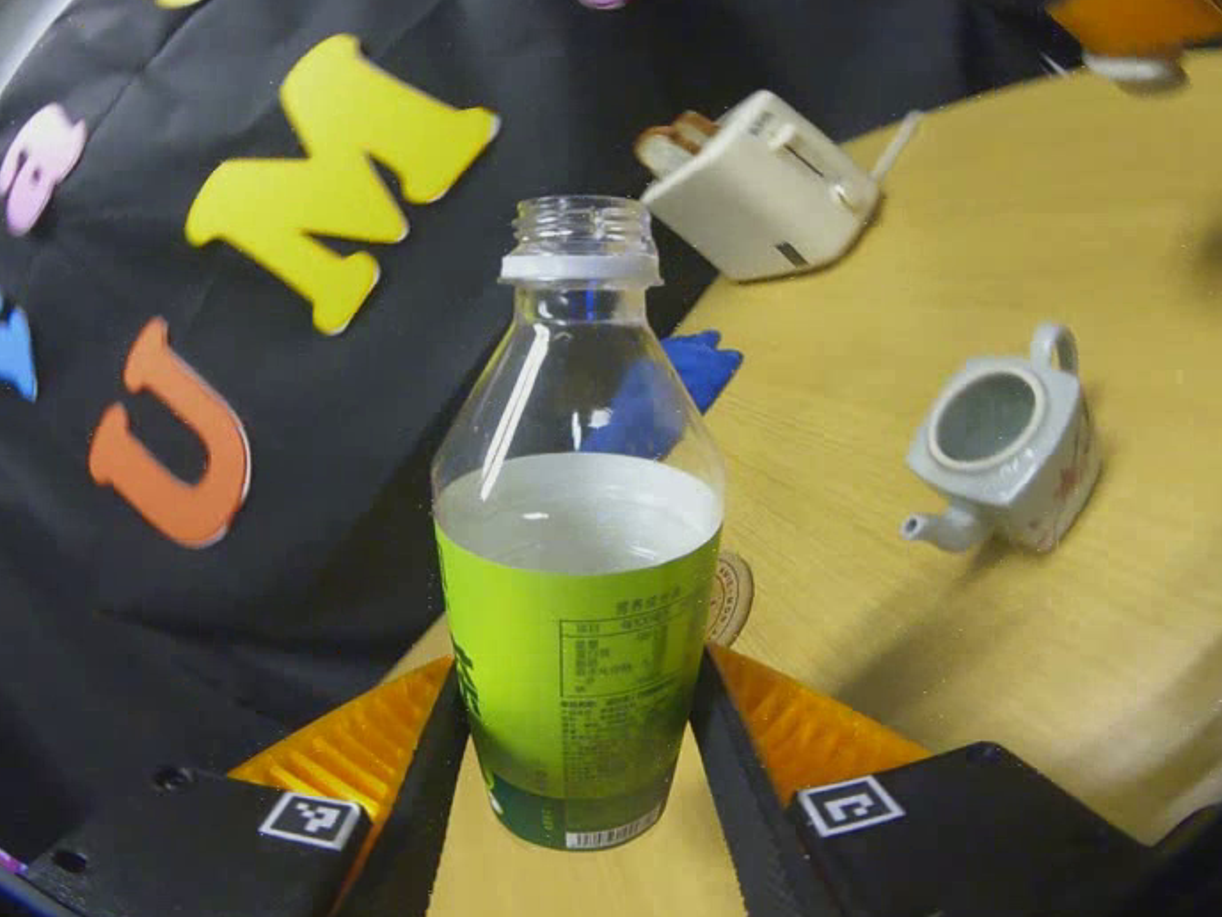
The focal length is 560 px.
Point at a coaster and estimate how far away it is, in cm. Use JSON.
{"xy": [730, 583], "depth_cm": 31.0}
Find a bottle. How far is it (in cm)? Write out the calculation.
Location: (579, 468)
Edges: (436, 522), (720, 522)
Size in the image = 720 - 436 = 284 px
Real size ≈ 5.2 cm
Distance = focal length · real size / size in the image = 560 · 5.2 / 284 = 10.3 cm
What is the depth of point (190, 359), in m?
0.59
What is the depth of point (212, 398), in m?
0.60
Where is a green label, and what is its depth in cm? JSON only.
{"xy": [579, 645], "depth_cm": 9.2}
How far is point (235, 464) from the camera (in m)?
0.62
